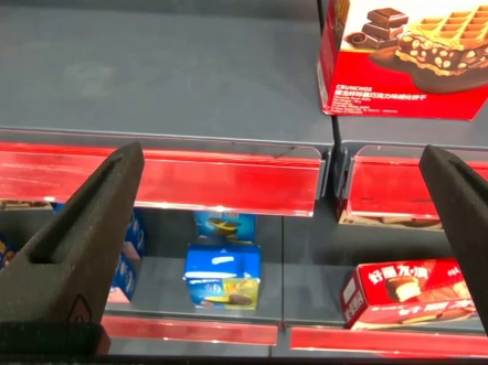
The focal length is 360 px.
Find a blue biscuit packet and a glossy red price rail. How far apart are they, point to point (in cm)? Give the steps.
Blue biscuit packet: pixel (222, 267), depth ~ 46.4 cm
Glossy red price rail: pixel (250, 183), depth ~ 22.5 cm
Difference in the image plane ~ 12.9 cm
Depth difference = 46.4 - 22.5 = 23.9 cm
Total distance = sqrt(difference in the image plane**2 + depth difference**2) = sqrt(12.9**2 + 23.9**2) = 27.2 cm
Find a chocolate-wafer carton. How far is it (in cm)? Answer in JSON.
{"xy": [428, 28], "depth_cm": 18.3}
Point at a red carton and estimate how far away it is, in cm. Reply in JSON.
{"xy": [411, 292], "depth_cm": 46.7}
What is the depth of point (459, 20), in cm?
18.0
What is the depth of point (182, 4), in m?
0.315
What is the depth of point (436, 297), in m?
0.465
